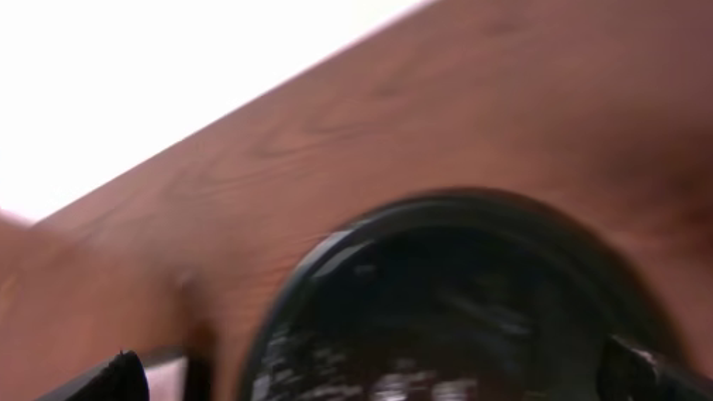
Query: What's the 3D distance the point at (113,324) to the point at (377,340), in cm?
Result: 44.6
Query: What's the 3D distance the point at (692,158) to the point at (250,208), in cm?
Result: 44.2
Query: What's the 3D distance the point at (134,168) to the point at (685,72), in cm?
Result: 79.5
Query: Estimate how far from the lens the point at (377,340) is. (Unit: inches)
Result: 14.8
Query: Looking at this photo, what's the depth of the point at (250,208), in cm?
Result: 56.4
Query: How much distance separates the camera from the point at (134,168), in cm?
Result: 81.3
